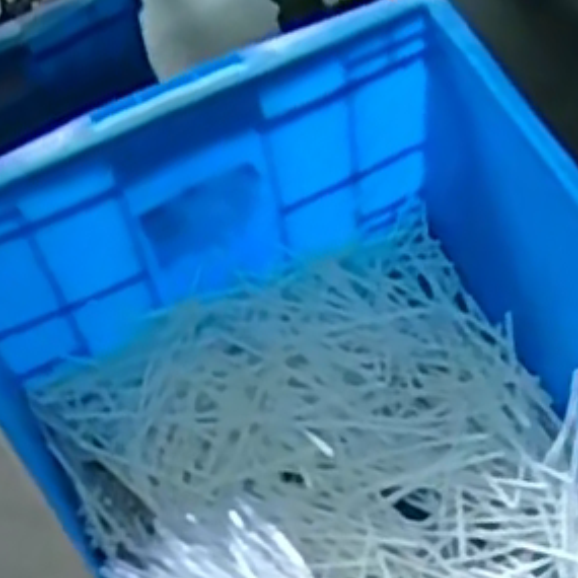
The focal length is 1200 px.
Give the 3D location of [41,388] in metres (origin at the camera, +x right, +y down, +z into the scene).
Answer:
(-0.190, 0.077, 0.935)

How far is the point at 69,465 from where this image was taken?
2.872 ft

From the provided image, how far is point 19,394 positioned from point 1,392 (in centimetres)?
2.2

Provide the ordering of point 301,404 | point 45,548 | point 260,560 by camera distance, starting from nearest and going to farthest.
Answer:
point 45,548
point 260,560
point 301,404

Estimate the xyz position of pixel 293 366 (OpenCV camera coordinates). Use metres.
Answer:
(0.003, 0.057, 0.889)

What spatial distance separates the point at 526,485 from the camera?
2.793ft

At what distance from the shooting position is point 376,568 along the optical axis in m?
0.846

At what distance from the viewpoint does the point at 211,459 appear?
871 mm

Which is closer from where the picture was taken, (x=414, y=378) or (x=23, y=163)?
(x=23, y=163)

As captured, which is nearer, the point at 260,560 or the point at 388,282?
the point at 260,560

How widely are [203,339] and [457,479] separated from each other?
215mm

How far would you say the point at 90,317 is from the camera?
923 millimetres

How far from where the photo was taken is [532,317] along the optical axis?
873mm

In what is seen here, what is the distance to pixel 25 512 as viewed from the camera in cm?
58.5

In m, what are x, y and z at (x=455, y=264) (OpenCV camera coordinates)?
(0.132, -0.019, 0.950)

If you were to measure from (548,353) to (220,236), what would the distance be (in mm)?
259

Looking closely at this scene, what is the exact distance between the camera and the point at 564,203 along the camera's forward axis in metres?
0.752

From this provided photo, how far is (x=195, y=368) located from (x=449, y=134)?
251 mm

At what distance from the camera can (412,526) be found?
0.861 meters

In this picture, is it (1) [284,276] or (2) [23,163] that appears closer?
(2) [23,163]

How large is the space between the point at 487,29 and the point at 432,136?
730 millimetres

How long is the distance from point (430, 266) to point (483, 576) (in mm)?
251

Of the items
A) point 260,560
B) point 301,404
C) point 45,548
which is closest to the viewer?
point 45,548
